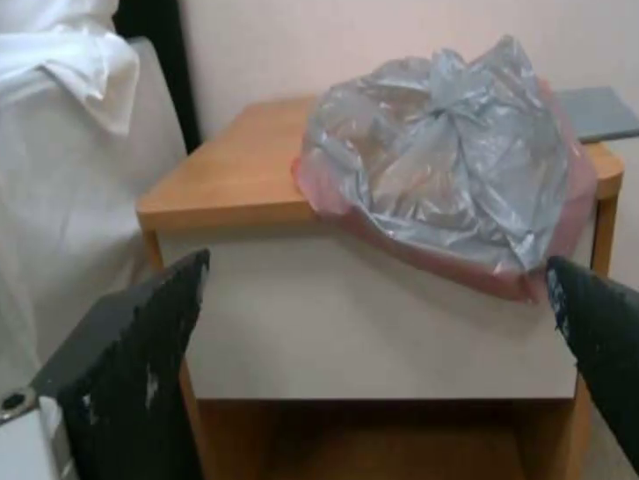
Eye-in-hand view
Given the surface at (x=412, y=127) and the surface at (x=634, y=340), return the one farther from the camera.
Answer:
surface at (x=412, y=127)
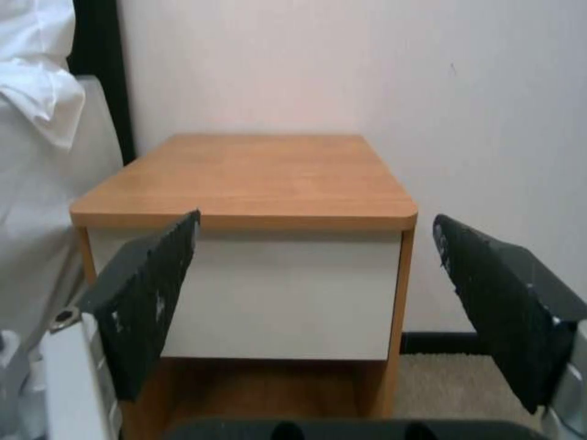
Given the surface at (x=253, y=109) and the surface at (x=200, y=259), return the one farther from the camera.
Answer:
surface at (x=253, y=109)
